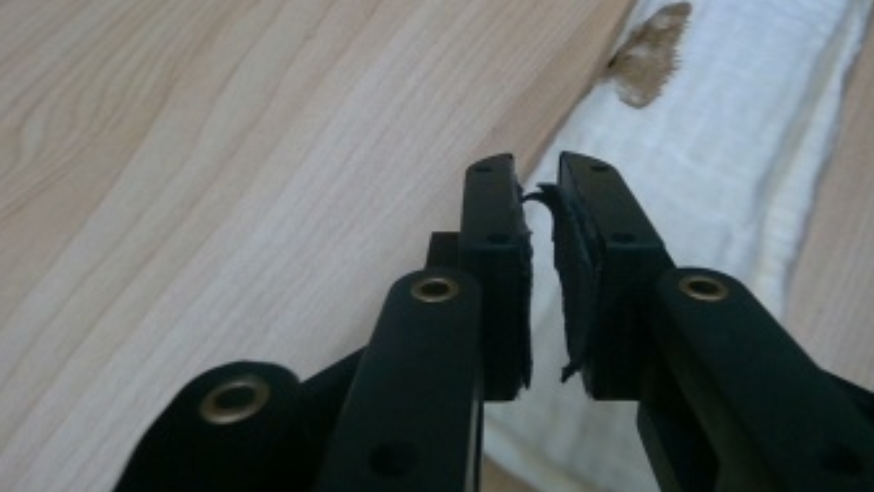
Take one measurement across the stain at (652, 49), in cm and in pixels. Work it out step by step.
Real span ≈ 2.0 cm
Edges: (629, 34), (677, 66)
Span in pixels = sqrt((677 - 629)^2 + (66 - 34)^2) = 58 px
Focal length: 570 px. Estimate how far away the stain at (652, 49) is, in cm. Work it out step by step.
Depth = focal length * real span / span in pixels = 570 * 2.0 / 58 = 19.7 cm
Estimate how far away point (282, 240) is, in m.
0.162
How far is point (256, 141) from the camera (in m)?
0.176
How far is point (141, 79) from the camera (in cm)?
18.5
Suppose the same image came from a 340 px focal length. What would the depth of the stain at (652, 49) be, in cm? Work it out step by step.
Depth = focal length * real span / span in pixels = 340 * 2.0 / 58 = 11.7 cm
